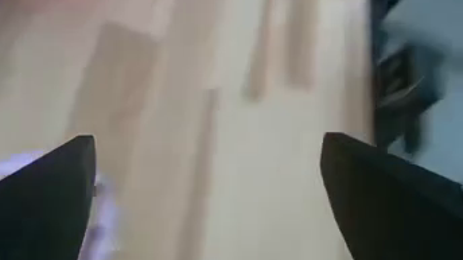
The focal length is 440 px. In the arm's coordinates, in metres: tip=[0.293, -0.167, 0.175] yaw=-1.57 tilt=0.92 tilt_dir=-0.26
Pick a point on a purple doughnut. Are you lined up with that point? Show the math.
Purple doughnut: at (102, 229)
Where the gripper would land, going straight down: (104, 250)
Error right in the picture ≈ -0.002 m
Error up in the picture ≈ 0.011 m
Picture right, in the arm's axes = (cos(yaw), sin(yaw)) = (cos(-1.57), sin(-1.57)) = (0.001, -1.000)
Picture up, in the arm's axes = (-sin(yaw), cos(yaw)) = (1.000, 0.001)
Move = error right × picture right + error up × picture up = -0.002 × (0.001, -1.000) + 0.011 × (1.000, 0.001) = (0.011, 0.002) m
New position = tip + move = (0.293, -0.167) + (0.011, 0.002) = (0.304, -0.165) m
Distance to move = √(0.011² + 0.002²) = 0.011 m
Lined up (within 0.02 m)? 0.011 < 0.02, so yes
